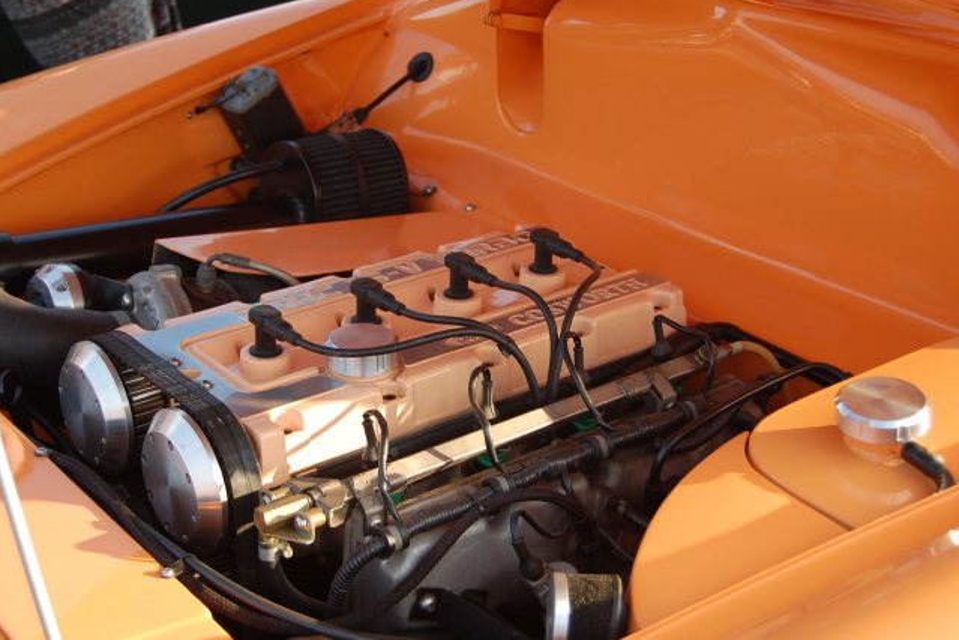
If you measured from the camera, would the surface at (246, 373) or the ribbed air cleaner housing be closer?
=> surface at (246, 373)
If you measured from the camera, would the surface at (679, 254) or the surface at (745, 513) be closer?
=> surface at (745, 513)
How far away from the viewer does the surface at (12, 325) sit (feet)?
=> 5.6
How long would a straight line from the ribbed air cleaner housing @ (339, 176) to the surface at (12, 325) be (feet)?
=> 1.6
Any idea how far the surface at (745, 513) is from the surface at (246, 373) (feet)?
=> 1.5
